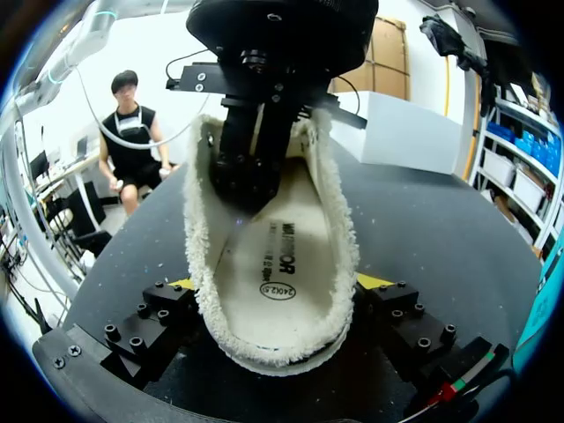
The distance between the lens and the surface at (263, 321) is 72 mm.
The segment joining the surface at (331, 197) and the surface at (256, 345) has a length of 76 mm.
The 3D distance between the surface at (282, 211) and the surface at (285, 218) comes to 6 mm.
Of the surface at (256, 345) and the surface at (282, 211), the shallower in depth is the surface at (256, 345).
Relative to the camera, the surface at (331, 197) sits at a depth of 90 mm.
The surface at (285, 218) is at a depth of 136 mm.
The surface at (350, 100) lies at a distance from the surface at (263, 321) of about 431 mm.
